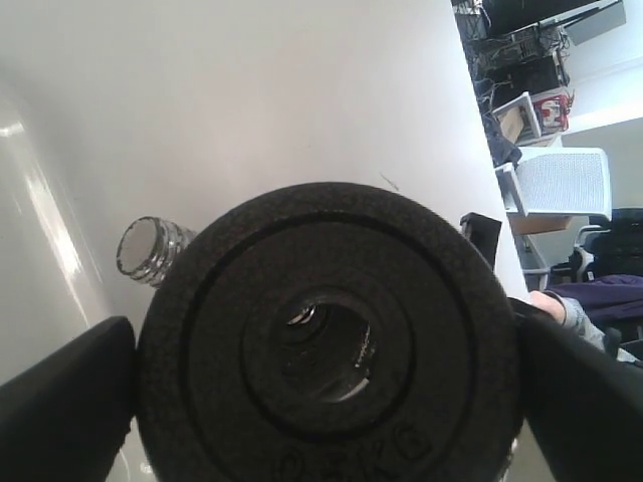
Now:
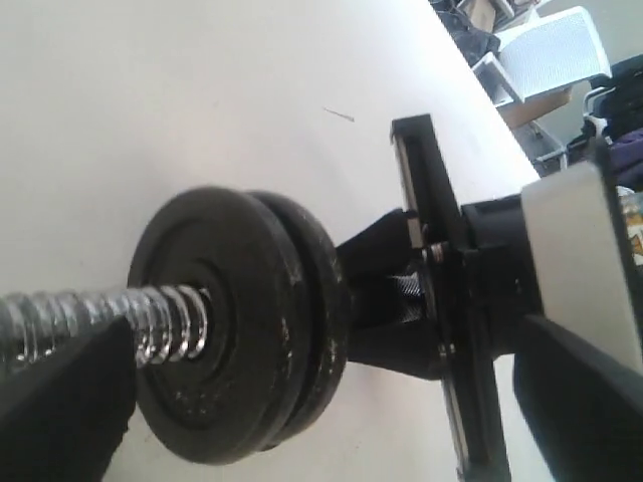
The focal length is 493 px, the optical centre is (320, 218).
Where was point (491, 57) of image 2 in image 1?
[510, 167]
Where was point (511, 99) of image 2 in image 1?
[516, 210]
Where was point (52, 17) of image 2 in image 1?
[221, 45]
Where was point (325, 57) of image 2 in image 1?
[391, 132]
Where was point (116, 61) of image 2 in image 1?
[251, 91]
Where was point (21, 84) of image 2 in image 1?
[189, 90]
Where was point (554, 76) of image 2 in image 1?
[559, 202]
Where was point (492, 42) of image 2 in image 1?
[514, 154]
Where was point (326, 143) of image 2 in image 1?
hidden
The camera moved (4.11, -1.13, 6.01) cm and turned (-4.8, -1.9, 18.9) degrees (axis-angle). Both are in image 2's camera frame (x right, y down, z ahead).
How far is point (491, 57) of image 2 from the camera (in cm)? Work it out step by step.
In image 1: (510, 167)
Lens distortion: small
With the camera's turn undone = (510, 167) rotated by (4.8, 1.9, -18.9) degrees = (498, 61)
Shift in x = 498 - 491 = 7 px, too small to triangulate
Depth ≈ 149.9 cm
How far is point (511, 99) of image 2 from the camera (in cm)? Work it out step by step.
In image 1: (516, 210)
Lens distortion: small
With the camera's turn undone = (516, 210) rotated by (4.8, 1.9, -18.9) degrees = (517, 101)
Shift in x = 517 - 511 = 6 px, too small to triangulate
Depth ≈ 159.4 cm
